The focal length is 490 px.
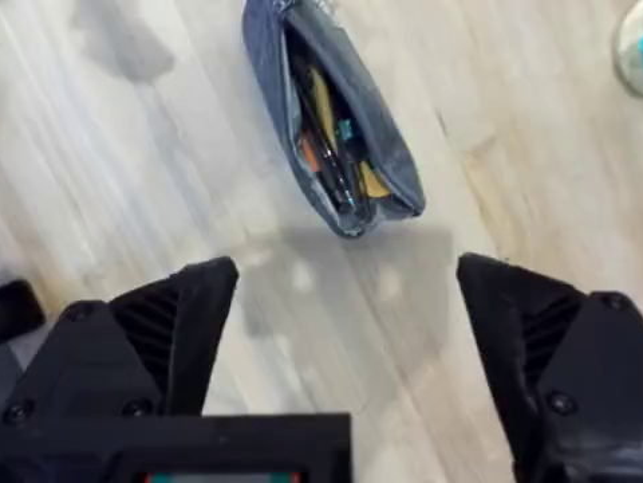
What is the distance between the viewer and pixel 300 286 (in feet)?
1.538

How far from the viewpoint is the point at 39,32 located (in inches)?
17.22

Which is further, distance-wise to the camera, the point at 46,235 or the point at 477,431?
the point at 477,431

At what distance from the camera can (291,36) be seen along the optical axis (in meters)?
0.370

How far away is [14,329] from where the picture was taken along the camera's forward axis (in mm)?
445

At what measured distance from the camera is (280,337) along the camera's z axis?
1.551ft

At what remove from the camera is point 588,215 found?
0.474 meters

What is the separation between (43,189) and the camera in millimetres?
450

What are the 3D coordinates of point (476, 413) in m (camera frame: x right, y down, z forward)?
(0.156, 0.173, 0.489)

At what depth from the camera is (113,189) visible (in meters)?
0.453

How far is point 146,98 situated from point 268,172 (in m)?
0.126

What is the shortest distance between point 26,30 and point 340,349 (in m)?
0.402

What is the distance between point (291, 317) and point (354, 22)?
0.281 meters

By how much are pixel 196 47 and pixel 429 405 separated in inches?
15.96

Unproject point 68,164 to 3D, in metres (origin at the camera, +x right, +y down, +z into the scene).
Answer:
(-0.226, -0.069, 0.449)

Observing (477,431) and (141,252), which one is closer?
(141,252)

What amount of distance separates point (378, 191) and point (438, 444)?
264 mm

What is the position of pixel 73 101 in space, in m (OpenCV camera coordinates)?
(-0.221, -0.125, 0.444)

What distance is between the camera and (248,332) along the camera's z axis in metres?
0.471

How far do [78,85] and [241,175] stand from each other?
0.162 m
